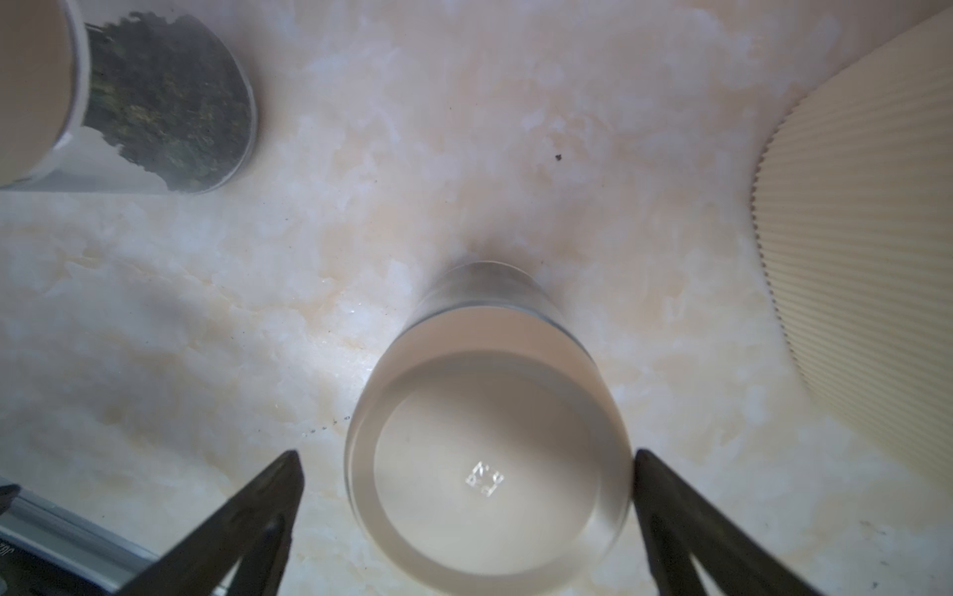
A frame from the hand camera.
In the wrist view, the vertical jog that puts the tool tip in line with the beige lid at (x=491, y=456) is 1.1 centimeters up.
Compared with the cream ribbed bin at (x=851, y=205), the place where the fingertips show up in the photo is lower.
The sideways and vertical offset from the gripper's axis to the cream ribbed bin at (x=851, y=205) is 15.6 centimeters right and 5.4 centimeters up.
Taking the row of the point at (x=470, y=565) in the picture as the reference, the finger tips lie above it.
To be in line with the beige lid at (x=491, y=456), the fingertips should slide 0.6 centimeters right.
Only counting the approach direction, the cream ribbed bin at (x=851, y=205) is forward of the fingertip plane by 7.3 centimeters.
